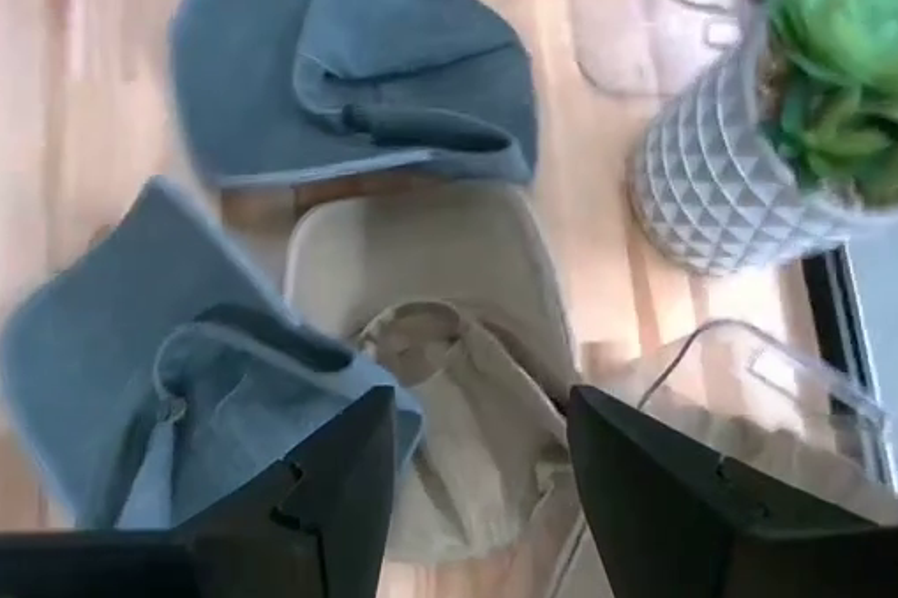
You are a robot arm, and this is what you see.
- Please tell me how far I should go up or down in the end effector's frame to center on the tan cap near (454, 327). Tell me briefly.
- It's 0.070 m down.
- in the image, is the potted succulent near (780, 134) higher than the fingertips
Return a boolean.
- True.
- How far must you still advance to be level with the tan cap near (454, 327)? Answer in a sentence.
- The forward distance from the fingertips along the approach axis to the tan cap near (454, 327) is 0.211 m.
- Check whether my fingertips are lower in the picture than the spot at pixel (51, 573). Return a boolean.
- False.
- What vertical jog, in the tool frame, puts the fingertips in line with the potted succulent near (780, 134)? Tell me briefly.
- Go 0.038 m up.
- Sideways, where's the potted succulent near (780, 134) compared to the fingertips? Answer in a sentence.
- The arm's lateral step to align the jaws with the potted succulent near (780, 134) is 0.159 m right.
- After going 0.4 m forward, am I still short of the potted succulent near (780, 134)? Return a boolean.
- False
